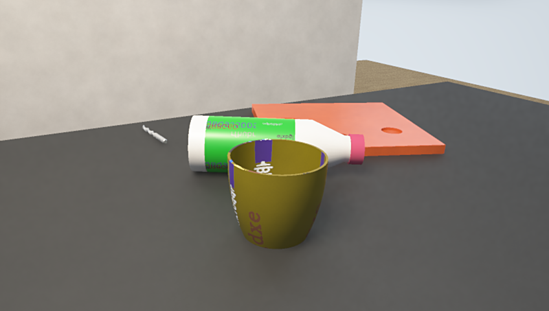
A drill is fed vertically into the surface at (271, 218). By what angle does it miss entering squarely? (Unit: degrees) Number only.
80
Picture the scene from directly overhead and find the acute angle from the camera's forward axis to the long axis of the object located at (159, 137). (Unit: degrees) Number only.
38
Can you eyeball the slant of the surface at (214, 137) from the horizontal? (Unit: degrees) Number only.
57
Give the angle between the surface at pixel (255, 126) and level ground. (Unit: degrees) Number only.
27
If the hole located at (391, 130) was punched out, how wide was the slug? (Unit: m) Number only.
0.026
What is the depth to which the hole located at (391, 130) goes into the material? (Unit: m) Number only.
0.004
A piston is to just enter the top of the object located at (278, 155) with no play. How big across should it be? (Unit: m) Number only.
0.069
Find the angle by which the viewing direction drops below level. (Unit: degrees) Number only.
21
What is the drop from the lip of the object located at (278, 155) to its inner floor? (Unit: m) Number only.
0.057
